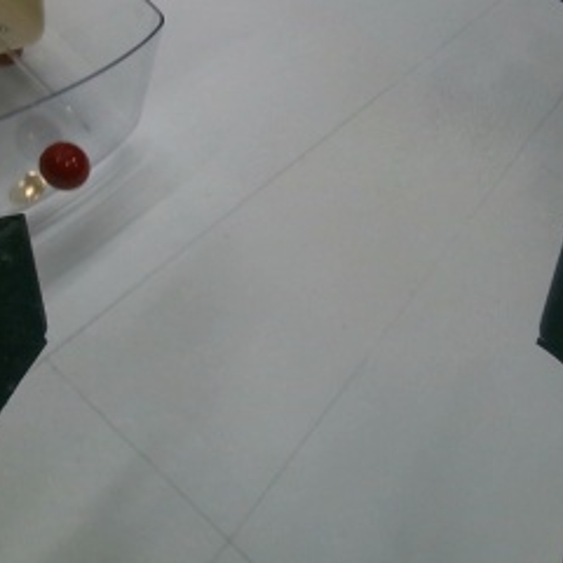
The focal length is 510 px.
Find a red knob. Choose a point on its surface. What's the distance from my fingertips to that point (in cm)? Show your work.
Where the fingertips would meet: at (280, 259), depth ≈ 10.8 cm
Red knob: at (66, 167), depth ≈ 17.8 cm
Ahead = object depth − fingertip depth = 17.8 − 10.8 = 7.0 cm
Right of the fingertips ≈ -7.2 cm
Down from the fingertips ≈ -3.5 cm
Distance = √(ahead² + right² + down²) = √(7.0² + (-7.2)² + (-3.5)²) = 10.6 cm
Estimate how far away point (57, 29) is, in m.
0.258
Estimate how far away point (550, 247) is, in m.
0.296
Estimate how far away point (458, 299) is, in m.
0.256
